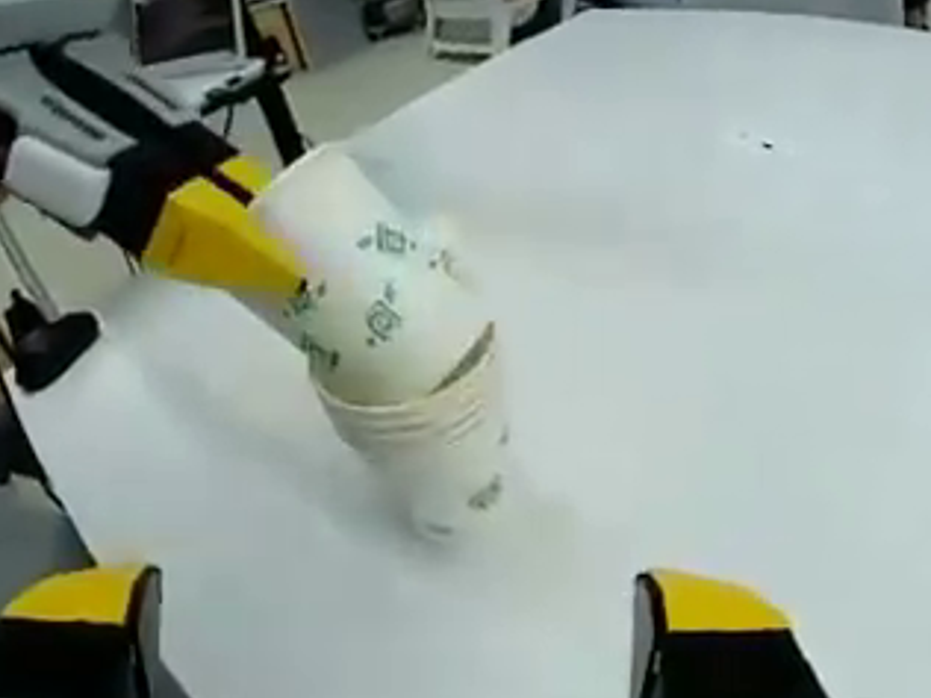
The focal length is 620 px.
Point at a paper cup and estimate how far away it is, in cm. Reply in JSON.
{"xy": [384, 322], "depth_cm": 20.7}
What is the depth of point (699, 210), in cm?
44.6
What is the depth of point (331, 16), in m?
4.687
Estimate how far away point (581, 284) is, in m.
0.413
